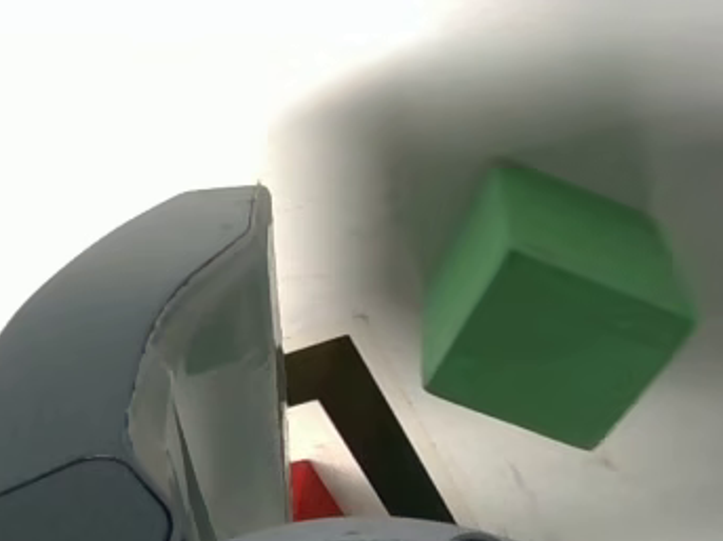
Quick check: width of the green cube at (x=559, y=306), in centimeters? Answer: 5.2 centimeters
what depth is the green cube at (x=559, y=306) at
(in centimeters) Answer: 15.8 centimeters
